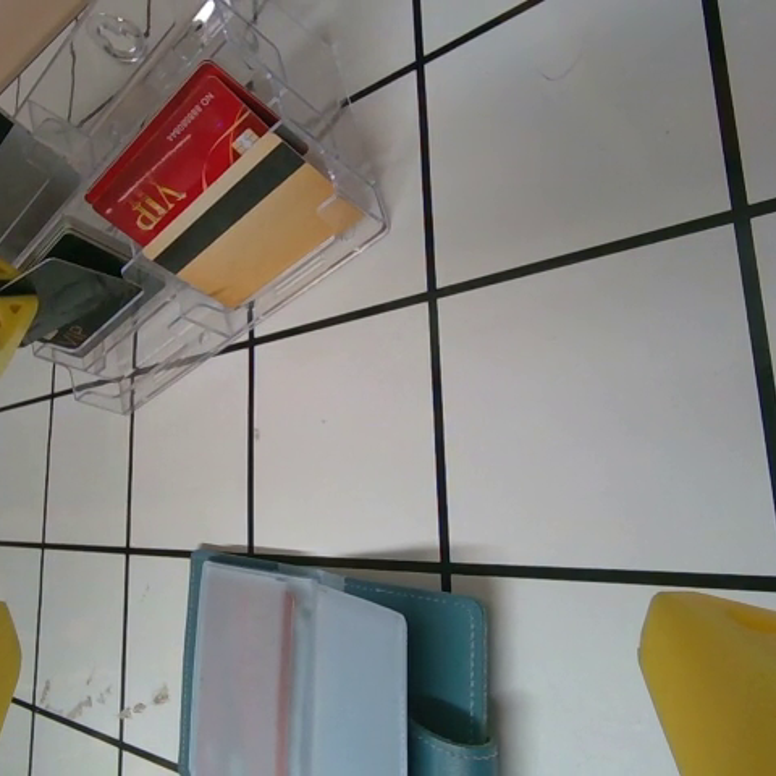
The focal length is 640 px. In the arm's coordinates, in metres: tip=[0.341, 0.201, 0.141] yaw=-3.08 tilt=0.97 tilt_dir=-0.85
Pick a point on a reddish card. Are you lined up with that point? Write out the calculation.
Reddish card: pixel (207, 125)
Where the gripper would land if lowered vertically: (618, 587)
Gap right in the image ≈ -0.103 m
Gap up in the image ≈ 0.169 m
Image right, in the arm's axes = (cos(yaw), sin(yaw)) = (cos(-3.08), sin(-3.08)) = (-0.998, -0.062)
Image up, in the arm's axes = (-sin(yaw), cos(yaw)) = (0.062, -0.998)
Move = gap right × image right + gap up × image up = -0.103 × (-0.998, -0.062) + 0.169 × (0.062, -0.998) = (0.113, -0.162) m
Goal = tip + move = (0.341, 0.201) + (0.113, -0.162) = (0.454, 0.039) m
Distance to move = √(0.113² + (-0.162)²) = 0.198 m
Lined up (within 0.02 m)? 0.198 ≥ 0.02, so no
